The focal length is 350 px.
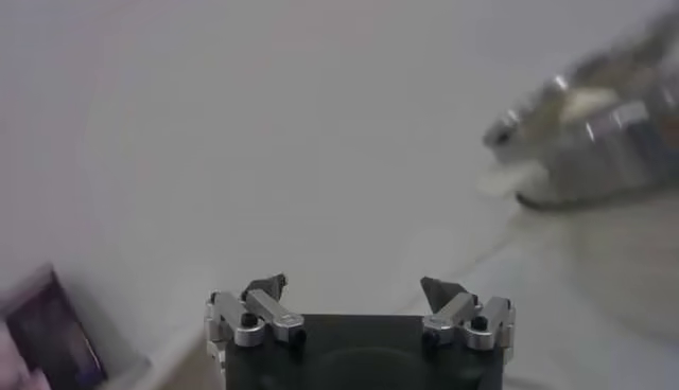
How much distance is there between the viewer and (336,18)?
0.62 m

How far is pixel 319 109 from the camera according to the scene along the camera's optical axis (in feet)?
2.08

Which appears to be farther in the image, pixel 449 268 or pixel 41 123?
pixel 41 123

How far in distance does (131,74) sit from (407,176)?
562mm

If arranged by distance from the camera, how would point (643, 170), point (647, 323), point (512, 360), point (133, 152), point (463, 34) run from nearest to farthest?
point (643, 170)
point (647, 323)
point (512, 360)
point (463, 34)
point (133, 152)

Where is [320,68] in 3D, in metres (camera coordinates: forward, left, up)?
(0.628, 0.033, 0.238)

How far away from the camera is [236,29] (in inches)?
25.12

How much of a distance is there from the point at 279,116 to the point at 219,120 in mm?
117

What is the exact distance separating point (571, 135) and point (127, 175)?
72.8 cm

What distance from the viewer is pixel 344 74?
0.62 m

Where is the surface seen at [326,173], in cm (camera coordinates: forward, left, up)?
(64.4, 2.4, 5.0)

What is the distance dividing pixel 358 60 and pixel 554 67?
13.21 inches

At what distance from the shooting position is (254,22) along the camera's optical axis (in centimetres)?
63.4

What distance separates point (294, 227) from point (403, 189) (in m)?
0.21

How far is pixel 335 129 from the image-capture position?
635 mm

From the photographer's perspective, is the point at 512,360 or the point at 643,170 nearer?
the point at 643,170

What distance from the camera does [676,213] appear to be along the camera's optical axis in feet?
0.78

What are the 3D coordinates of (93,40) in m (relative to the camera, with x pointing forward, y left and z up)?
(0.670, 0.475, 0.309)

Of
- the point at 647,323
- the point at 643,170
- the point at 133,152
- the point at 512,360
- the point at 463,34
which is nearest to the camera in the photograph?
the point at 643,170

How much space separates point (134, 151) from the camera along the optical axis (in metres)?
0.68

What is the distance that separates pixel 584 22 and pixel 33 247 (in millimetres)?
1131

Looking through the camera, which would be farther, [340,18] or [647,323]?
[340,18]

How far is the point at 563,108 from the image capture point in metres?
0.43
